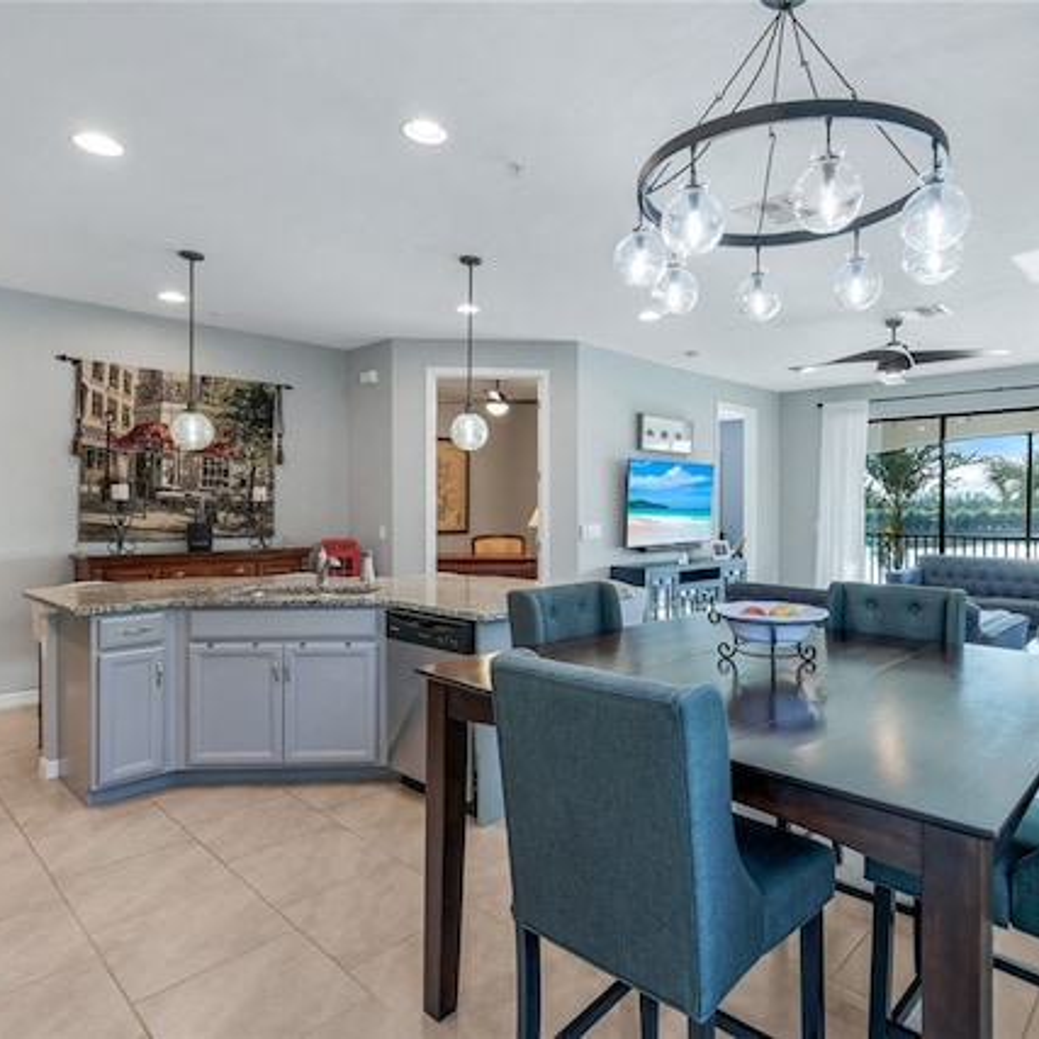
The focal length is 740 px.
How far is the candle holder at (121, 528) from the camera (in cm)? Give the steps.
Edge pixels: (119, 496), (122, 554)
True span ≈ 40.0 cm
Apparent span = √((122 − 119)² + (554 − 496)²) = 58 px
Distance from the camera = focal length × true span ÷ apparent span = 740 × 40.0 ÷ 58 = 510.3 cm
